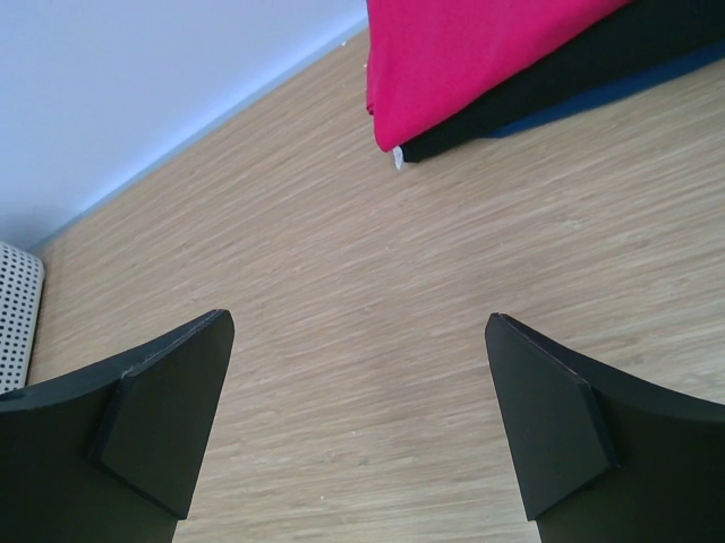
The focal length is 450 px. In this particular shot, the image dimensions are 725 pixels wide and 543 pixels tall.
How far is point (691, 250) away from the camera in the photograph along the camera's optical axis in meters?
0.280

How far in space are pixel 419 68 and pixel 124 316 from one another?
0.495 meters

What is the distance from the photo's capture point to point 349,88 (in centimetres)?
49.1

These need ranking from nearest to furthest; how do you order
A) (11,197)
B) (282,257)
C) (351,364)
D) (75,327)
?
1. (351,364)
2. (282,257)
3. (75,327)
4. (11,197)

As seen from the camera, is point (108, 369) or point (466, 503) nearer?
point (108, 369)

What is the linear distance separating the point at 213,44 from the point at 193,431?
0.529 meters

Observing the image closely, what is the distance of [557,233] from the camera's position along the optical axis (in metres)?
0.327

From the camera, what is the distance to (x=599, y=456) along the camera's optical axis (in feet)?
0.257

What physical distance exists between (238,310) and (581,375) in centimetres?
42.9

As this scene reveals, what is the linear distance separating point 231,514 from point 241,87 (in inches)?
19.82

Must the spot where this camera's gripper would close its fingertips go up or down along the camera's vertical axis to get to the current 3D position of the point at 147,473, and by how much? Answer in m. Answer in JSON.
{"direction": "down", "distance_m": 0.025}

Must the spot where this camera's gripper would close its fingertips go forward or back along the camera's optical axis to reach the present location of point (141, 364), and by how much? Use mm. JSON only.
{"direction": "back", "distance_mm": 54}

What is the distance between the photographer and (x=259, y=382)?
1.430ft

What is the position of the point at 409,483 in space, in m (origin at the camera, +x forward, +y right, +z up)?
(0.331, 0.034, -0.160)

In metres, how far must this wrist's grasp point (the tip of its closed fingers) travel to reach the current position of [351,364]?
0.246

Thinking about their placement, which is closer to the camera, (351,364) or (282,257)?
(351,364)

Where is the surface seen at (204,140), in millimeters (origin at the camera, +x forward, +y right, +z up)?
(616, -223, 182)

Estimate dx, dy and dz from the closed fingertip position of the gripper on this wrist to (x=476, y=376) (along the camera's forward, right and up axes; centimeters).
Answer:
(17.9, 8.6, -6.0)

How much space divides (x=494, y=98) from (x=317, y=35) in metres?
0.295

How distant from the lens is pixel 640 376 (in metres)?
0.275

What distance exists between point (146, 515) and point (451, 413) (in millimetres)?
266

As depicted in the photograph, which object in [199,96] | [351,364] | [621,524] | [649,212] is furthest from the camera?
[199,96]

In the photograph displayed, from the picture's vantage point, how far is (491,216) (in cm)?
35.9

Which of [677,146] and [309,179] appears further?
[309,179]

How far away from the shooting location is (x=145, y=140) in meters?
0.647

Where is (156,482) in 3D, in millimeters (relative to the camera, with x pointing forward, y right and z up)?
(98, -46, -47)

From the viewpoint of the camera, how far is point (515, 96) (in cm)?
32.7
